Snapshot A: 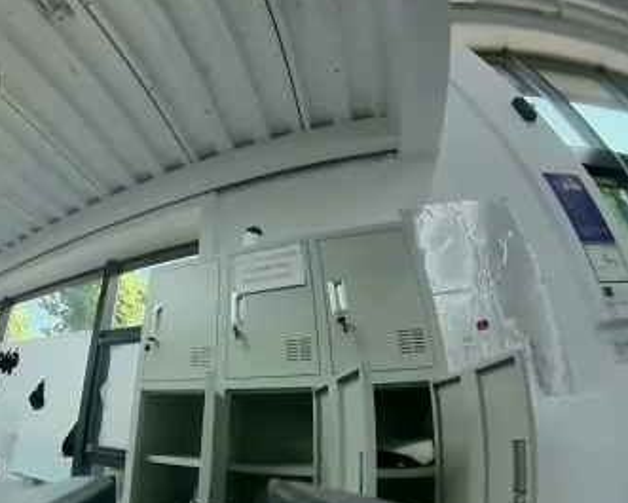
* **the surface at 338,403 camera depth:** 0.6 metres
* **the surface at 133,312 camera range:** 1.8 metres
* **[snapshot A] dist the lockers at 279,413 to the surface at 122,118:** 1.8 metres
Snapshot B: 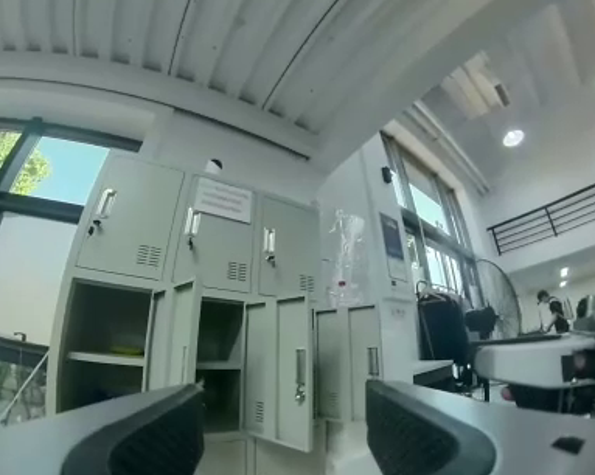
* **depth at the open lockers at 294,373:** 0.6 metres
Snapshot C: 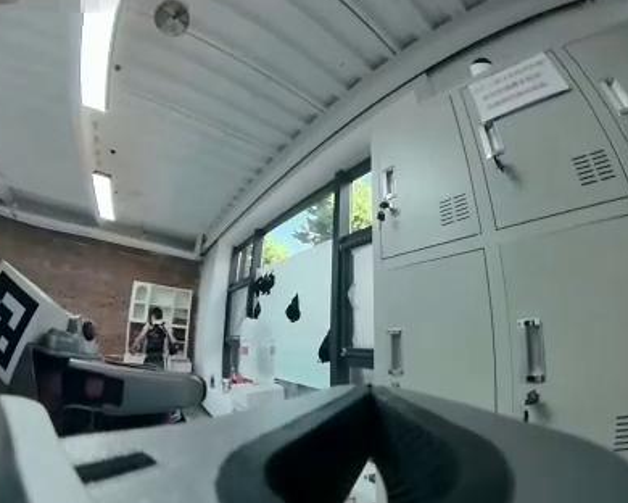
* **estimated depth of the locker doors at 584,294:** 0.2 metres
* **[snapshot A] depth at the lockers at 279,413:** 1.0 metres
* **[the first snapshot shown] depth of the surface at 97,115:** 1.4 metres
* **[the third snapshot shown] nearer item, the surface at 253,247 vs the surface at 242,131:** the surface at 242,131
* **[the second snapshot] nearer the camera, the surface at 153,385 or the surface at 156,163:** the surface at 153,385
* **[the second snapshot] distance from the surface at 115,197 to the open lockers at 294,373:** 0.8 metres
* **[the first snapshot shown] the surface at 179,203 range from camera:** 1.8 metres
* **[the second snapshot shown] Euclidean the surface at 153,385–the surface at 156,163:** 0.7 metres
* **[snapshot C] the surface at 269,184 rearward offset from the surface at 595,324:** 2.4 metres
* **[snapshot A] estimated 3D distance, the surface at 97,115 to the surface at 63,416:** 2.1 metres
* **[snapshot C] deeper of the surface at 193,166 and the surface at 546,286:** the surface at 193,166
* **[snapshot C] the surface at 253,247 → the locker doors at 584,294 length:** 3.4 metres
